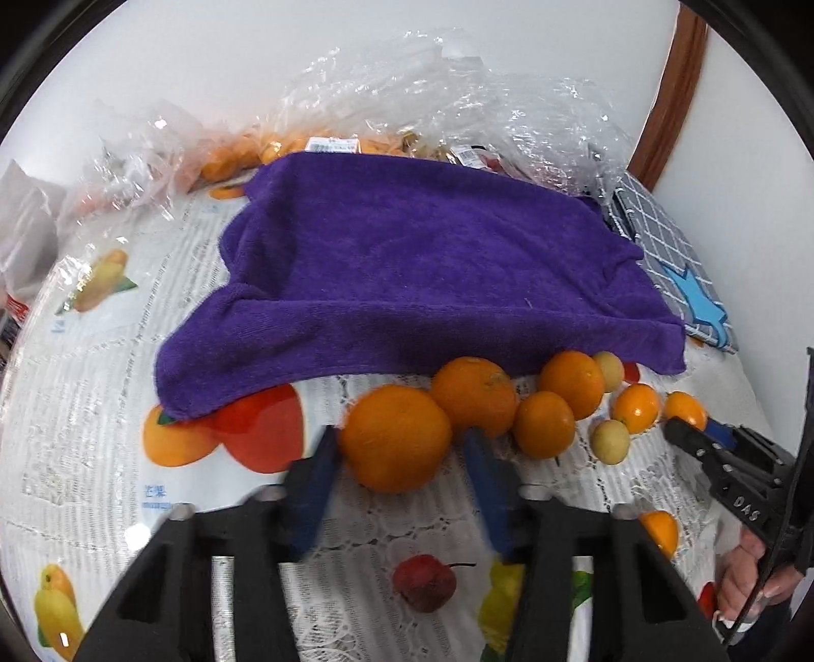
estimated width of the bigger orange at <397, 435>: 3.8 cm
